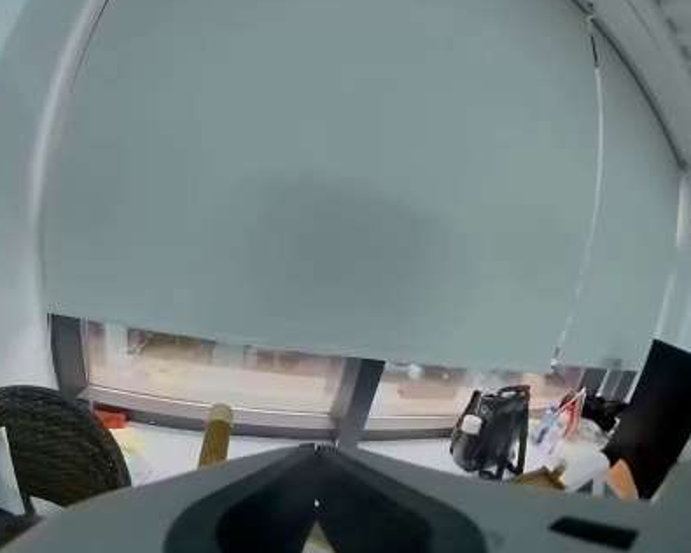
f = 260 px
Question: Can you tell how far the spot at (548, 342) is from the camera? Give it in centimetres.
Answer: ~90.3 cm.

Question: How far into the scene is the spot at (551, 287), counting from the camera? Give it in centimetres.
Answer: ~85.7 cm.

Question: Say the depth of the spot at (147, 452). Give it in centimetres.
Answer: ~50.9 cm.

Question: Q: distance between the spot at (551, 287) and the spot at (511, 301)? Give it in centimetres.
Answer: ~22.7 cm.

